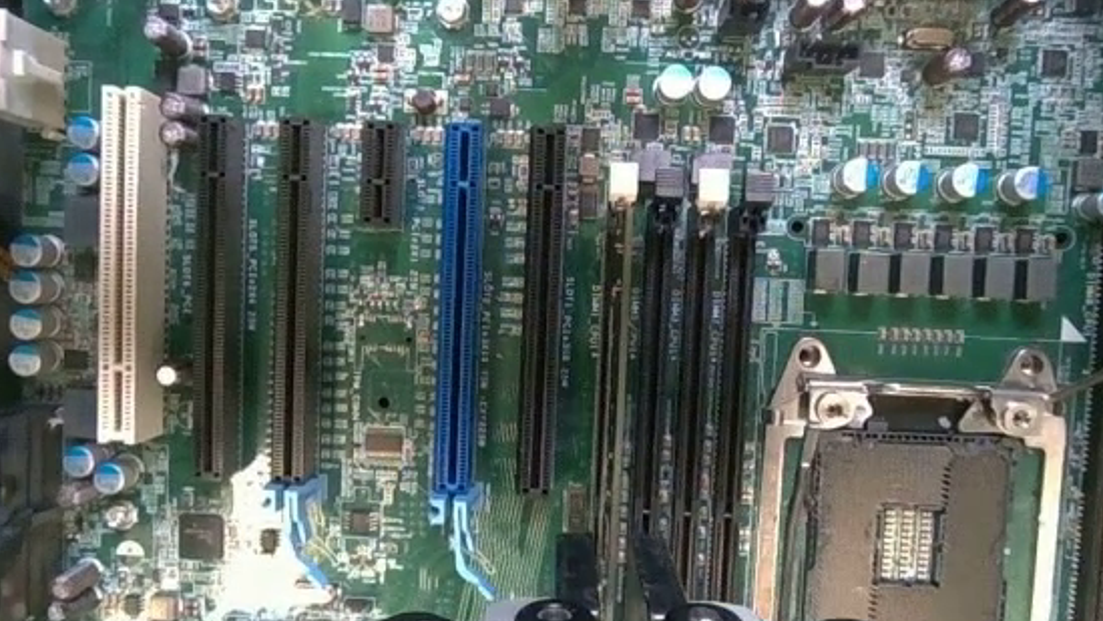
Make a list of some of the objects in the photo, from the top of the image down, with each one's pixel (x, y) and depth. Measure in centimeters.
- silver cylindrical capacitor: [169, 39], 19.0 cm
- silver cylindrical capacitor: [949, 65], 18.4 cm
- silver cylindrical capacitor: [714, 85], 18.9 cm
- black RAM slot: [382, 175], 19.1 cm
- white PCI slot: [133, 181], 18.5 cm
- silver cylindrical capacitor: [961, 183], 18.8 cm
- silver cylindrical capacitor: [1015, 187], 18.8 cm
- black PCIe slot: [662, 218], 18.8 cm
- black PCIe slot: [545, 220], 19.4 cm
- black PCIe slot: [217, 274], 19.1 cm
- silver cylindrical capacitor: [27, 286], 19.3 cm
- silver cylindrical capacitor: [41, 322], 19.4 cm
- black PCIe slot: [296, 344], 19.4 cm
- silver cylindrical capacitor: [31, 358], 19.4 cm
- silver cylindrical capacitor: [121, 473], 19.7 cm
- blue PCIe slot: [453, 489], 19.5 cm
- silver cylindrical capacitor: [87, 573], 20.1 cm

